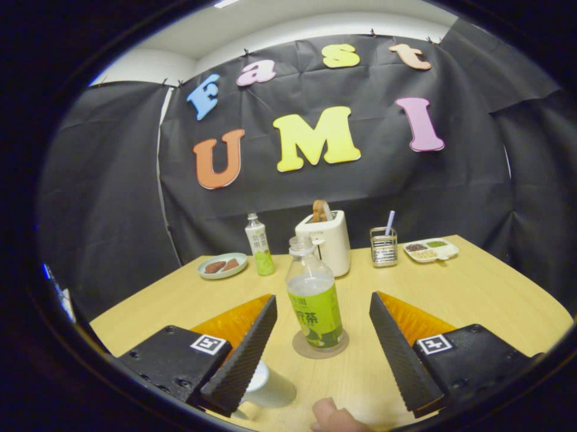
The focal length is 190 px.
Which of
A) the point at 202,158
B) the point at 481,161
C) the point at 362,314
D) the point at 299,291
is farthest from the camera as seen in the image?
the point at 202,158

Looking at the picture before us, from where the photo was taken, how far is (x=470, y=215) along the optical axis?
52.1cm

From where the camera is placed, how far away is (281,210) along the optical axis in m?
0.767

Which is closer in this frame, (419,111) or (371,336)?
(371,336)

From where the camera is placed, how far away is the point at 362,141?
25.43 inches

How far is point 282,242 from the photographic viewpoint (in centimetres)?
78.3

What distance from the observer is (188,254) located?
0.964 m

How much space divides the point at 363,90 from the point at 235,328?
933mm

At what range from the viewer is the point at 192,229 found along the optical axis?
3.035 ft

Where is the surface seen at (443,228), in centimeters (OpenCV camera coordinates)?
(59.6, 5.4, 57.7)

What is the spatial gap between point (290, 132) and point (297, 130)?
0.029m

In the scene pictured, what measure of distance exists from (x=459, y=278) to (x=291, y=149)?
75.2 centimetres

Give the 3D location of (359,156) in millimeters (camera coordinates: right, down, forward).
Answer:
(256, -257, 655)

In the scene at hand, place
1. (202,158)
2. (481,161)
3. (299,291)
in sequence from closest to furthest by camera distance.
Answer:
(299,291), (481,161), (202,158)

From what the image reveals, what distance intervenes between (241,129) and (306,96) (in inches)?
13.18

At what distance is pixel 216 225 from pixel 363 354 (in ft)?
2.720

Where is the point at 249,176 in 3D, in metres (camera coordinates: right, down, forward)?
(-0.169, -0.192, 0.798)

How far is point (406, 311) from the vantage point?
0.096 metres

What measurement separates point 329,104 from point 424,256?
749mm

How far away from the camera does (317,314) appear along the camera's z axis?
19.5 cm

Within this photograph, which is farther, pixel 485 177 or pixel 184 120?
pixel 184 120

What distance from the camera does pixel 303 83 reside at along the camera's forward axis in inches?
27.31

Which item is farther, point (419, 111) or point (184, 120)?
point (184, 120)
